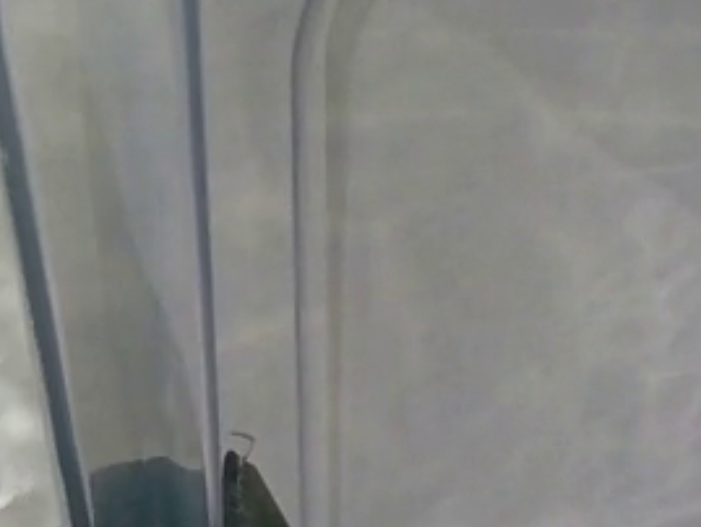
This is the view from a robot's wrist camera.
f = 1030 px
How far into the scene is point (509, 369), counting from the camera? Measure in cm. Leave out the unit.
24.0
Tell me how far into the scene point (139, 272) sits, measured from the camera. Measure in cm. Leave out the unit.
19.7
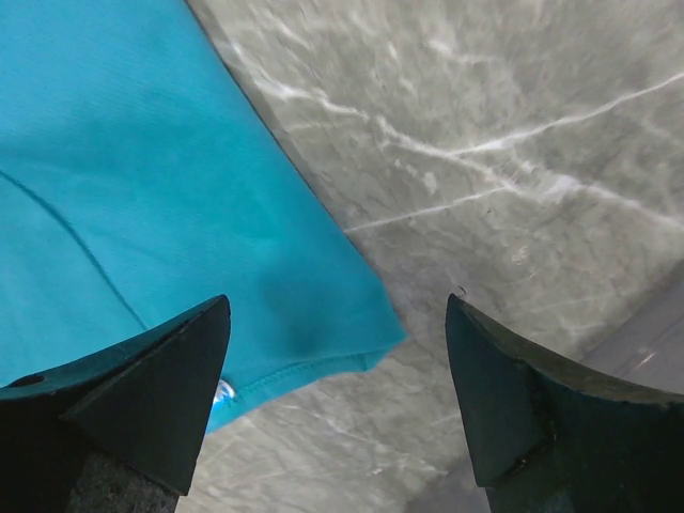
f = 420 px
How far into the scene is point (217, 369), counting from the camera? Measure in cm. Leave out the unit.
13.5
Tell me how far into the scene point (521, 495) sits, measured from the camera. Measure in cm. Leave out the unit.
8.3
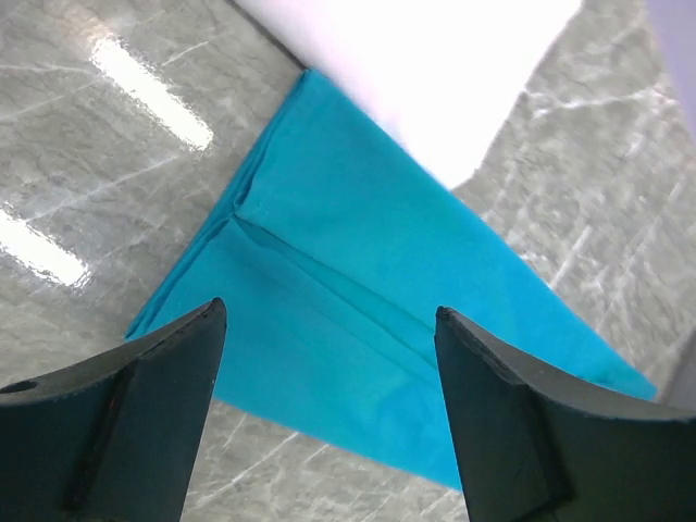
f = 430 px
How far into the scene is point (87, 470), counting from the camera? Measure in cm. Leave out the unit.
7.2
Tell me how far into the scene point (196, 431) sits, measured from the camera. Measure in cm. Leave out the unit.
12.4
